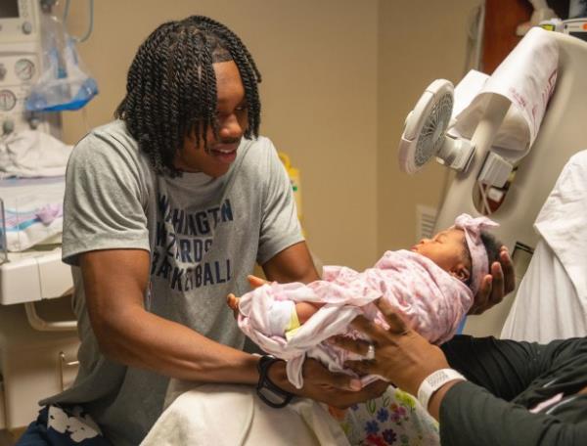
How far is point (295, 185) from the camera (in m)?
2.693
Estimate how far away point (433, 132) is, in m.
1.717
